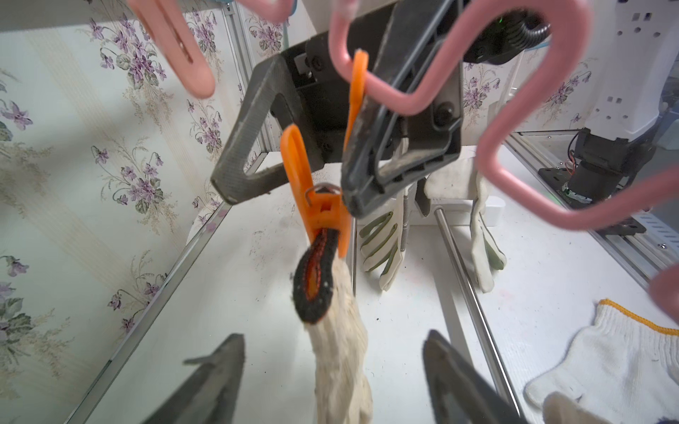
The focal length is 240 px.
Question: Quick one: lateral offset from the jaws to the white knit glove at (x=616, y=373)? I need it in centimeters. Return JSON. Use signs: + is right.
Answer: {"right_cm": 30.3}

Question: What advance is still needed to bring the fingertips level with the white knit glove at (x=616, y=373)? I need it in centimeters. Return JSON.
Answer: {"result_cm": 9.1}

